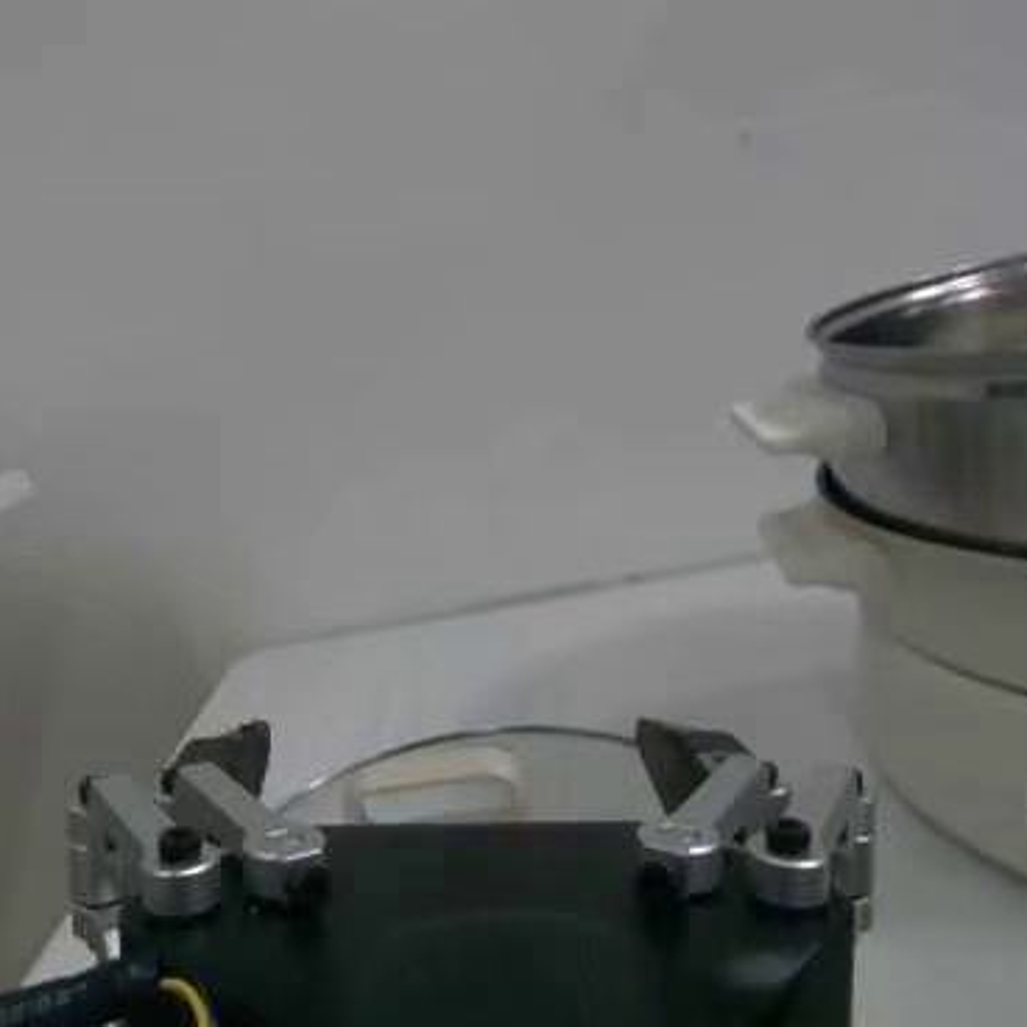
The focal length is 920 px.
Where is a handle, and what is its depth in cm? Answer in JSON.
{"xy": [819, 422], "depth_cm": 36.9}
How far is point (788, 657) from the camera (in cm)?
58.5
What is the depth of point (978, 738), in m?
0.355
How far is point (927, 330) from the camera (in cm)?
47.6
